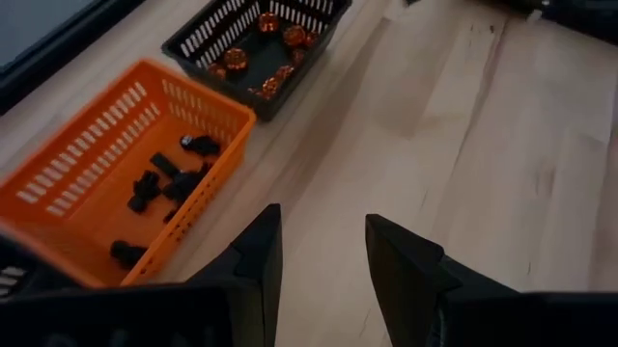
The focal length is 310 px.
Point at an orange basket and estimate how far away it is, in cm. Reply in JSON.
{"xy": [68, 216], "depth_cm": 24.2}
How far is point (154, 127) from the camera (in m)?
0.287
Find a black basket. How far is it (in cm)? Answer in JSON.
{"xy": [222, 28], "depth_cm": 31.4}
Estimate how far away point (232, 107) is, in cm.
24.1
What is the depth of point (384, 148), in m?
0.302
